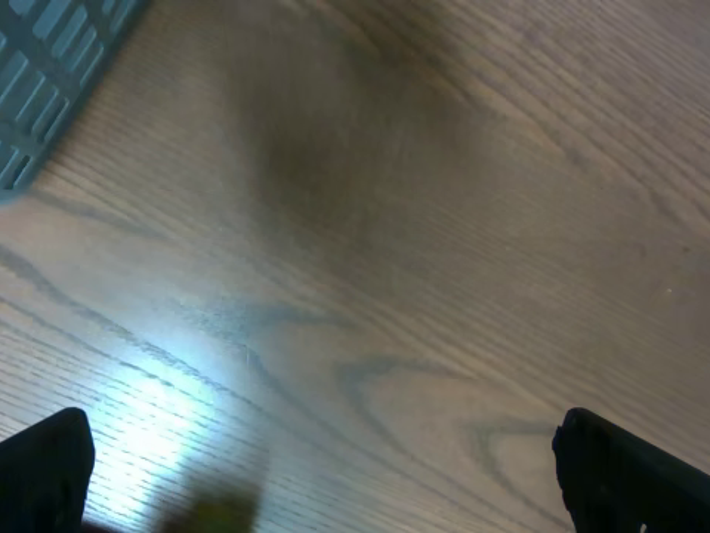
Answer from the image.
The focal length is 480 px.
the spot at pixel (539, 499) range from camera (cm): 38
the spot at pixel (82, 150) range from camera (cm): 30
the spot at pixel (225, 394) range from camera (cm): 32
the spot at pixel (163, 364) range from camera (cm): 32
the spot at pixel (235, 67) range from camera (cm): 32
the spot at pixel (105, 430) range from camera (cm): 31
